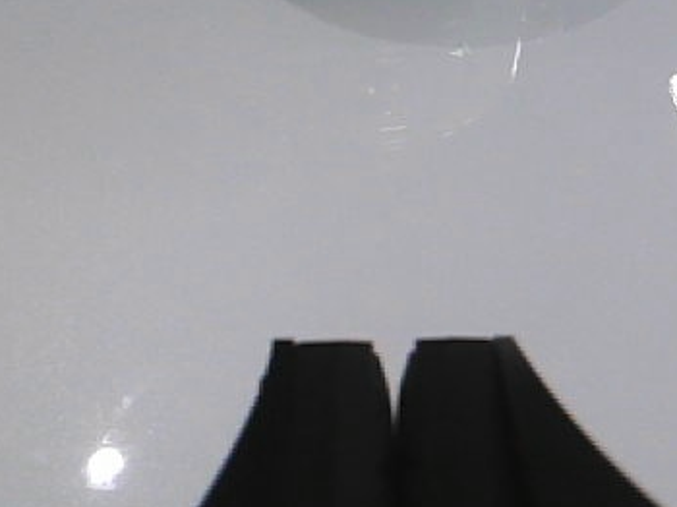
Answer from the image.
**Which sits closer to the camera, the point at [264, 486] or the point at [467, 31], in this frame?
(a) the point at [264, 486] (b) the point at [467, 31]**
(a) the point at [264, 486]

**Which sits closer to the camera, the point at [331, 97] or the point at [115, 428], in this frame?
(a) the point at [331, 97] (b) the point at [115, 428]**
(b) the point at [115, 428]

**Which sits closer to the camera, the point at [501, 289] or the point at [430, 64], in this frame?
(a) the point at [501, 289] (b) the point at [430, 64]**
(a) the point at [501, 289]

**Tell me the distance between the camera and the point at [496, 128].
(a) 462 mm (b) 860 mm**
(a) 462 mm

**Measure how far the point at [467, 31] and the point at [331, 97] are from each other.
(a) 95 mm (b) 156 mm**
(a) 95 mm

